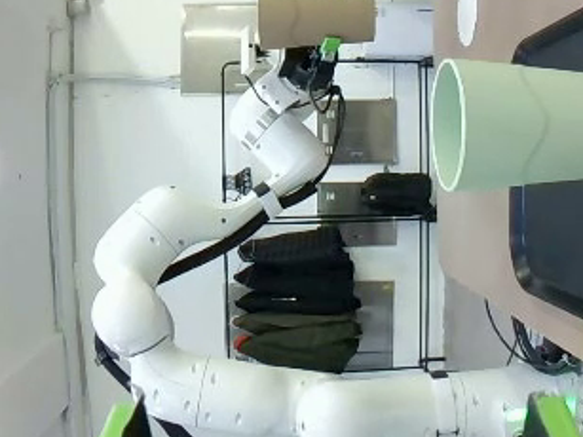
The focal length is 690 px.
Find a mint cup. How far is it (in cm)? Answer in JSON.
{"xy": [513, 124], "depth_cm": 39.9}
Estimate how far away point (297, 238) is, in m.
3.922
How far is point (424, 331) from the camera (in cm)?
424.2
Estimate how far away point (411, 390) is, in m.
0.951
